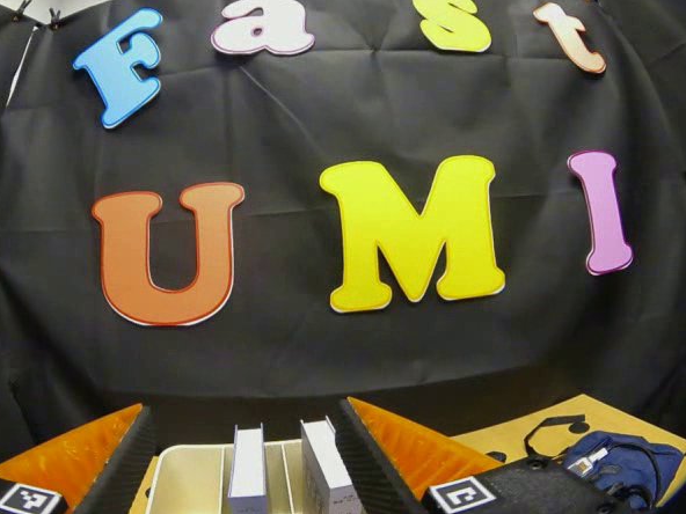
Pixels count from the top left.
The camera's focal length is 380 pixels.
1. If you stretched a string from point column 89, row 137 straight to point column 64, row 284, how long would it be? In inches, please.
around 13.5 inches
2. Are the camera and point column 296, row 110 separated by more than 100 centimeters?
no
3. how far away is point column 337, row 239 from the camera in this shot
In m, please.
around 0.612 meters
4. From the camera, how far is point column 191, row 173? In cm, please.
around 59.1 centimeters
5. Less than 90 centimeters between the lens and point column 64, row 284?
yes
